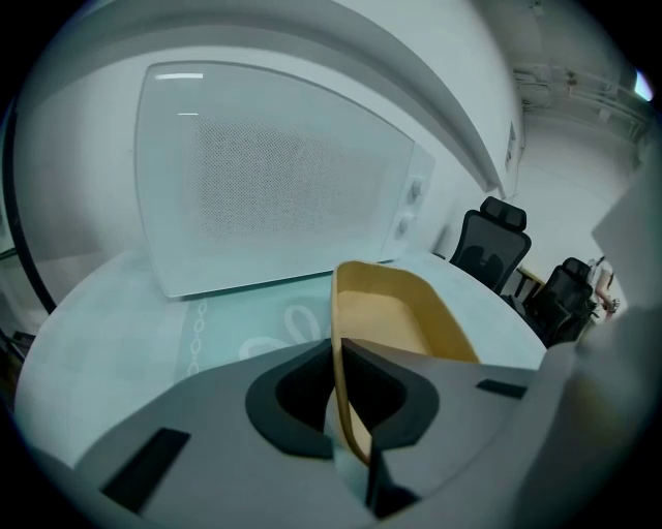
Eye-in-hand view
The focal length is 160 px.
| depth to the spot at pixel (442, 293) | 0.30 m. |
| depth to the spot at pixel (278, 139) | 0.12 m. |
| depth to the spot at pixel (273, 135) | 0.12 m. |
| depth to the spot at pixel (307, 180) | 0.16 m. |
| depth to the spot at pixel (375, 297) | 0.18 m. |
